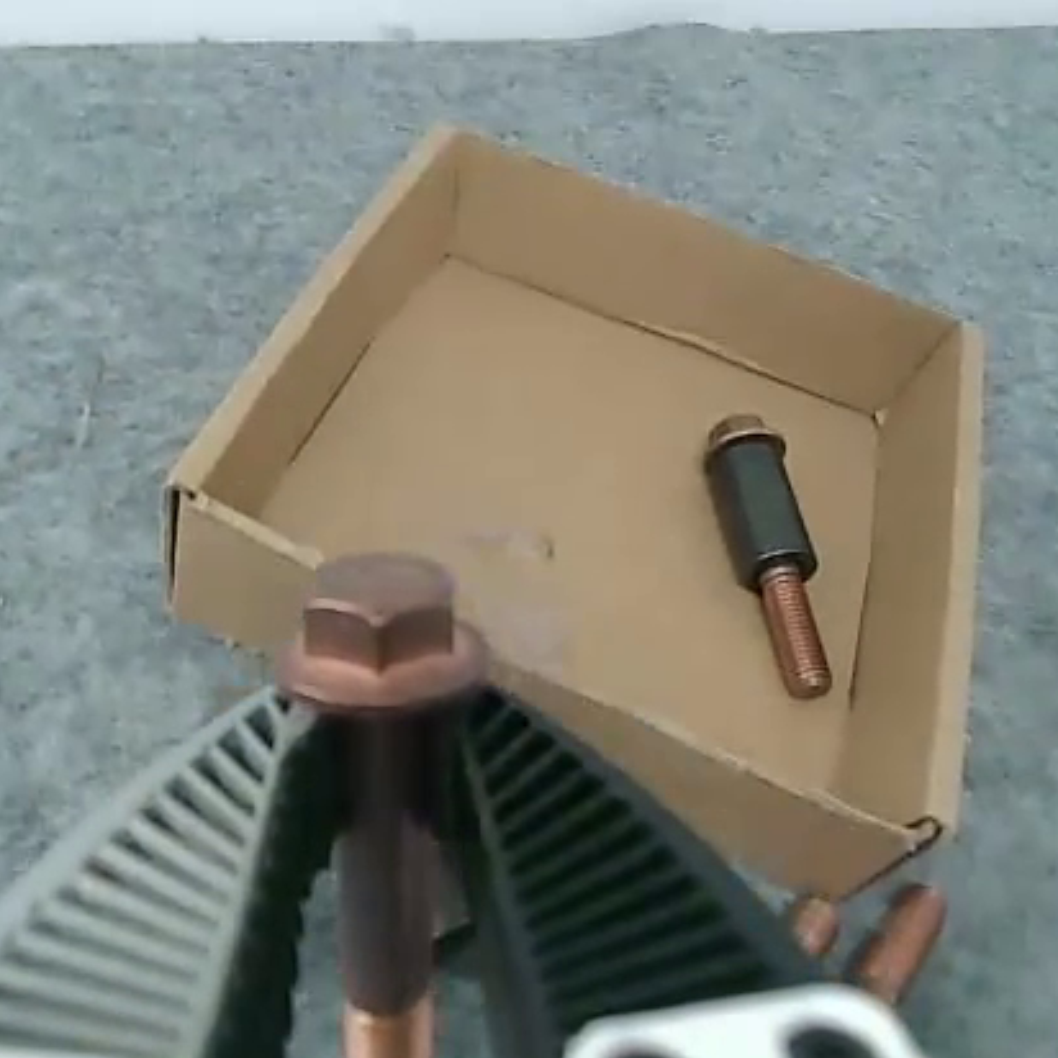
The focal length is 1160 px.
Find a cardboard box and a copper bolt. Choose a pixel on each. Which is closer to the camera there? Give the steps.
Cardboard box: pixel (494, 386), depth: about 31.3 cm
Copper bolt: pixel (887, 959), depth: about 22.3 cm
Comparison: 22.3 < 31.3
Answer: copper bolt
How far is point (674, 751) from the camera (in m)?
0.215
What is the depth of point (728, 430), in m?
0.298
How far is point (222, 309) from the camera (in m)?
0.319
